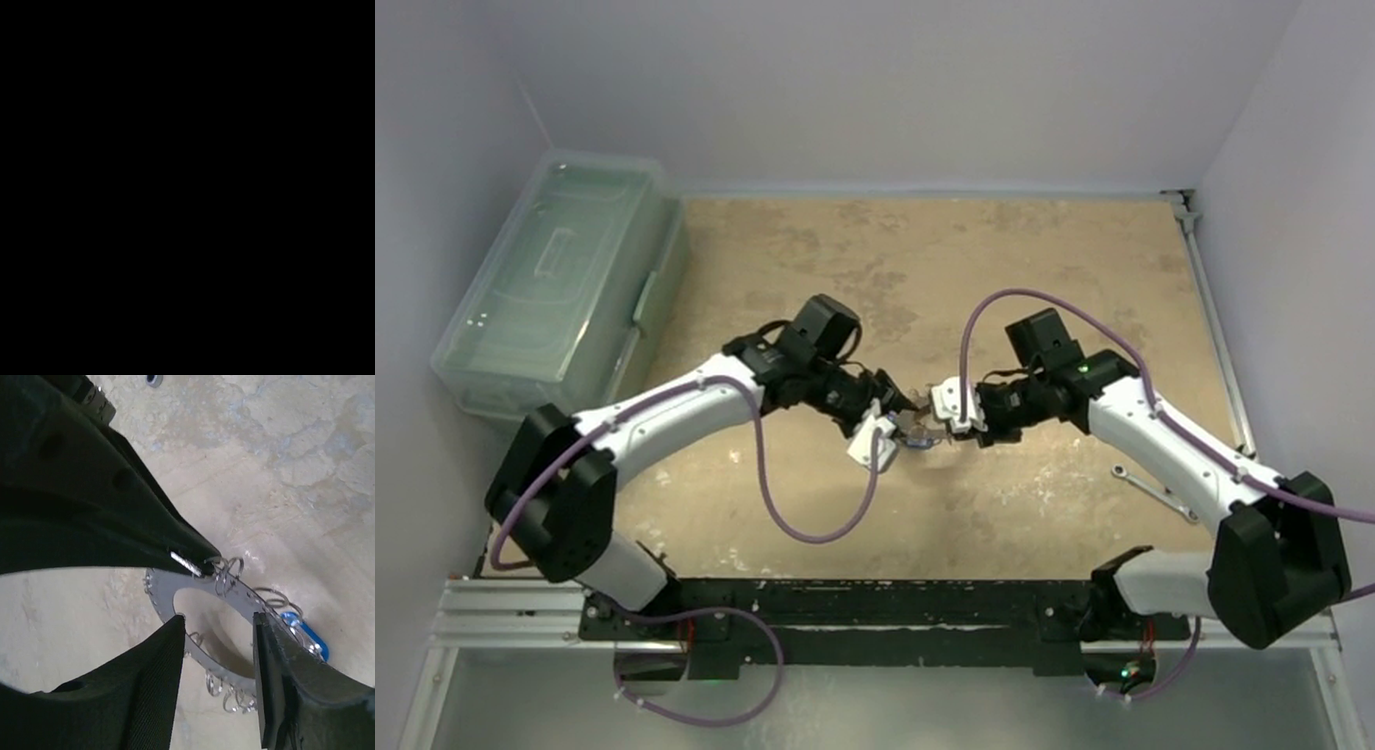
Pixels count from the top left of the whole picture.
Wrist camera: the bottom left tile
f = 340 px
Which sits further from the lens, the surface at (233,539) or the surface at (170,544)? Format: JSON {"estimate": "surface at (233,539)"}
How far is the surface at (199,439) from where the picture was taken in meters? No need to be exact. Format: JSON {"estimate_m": 0.32}
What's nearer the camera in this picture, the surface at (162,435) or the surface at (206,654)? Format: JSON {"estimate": "surface at (206,654)"}
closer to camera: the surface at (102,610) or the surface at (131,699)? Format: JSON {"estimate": "surface at (131,699)"}
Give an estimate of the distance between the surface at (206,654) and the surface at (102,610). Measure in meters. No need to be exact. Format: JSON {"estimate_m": 0.17}
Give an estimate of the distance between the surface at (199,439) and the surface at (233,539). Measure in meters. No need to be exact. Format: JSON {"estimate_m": 0.10}
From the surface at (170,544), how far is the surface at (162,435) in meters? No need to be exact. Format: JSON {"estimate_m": 0.24}
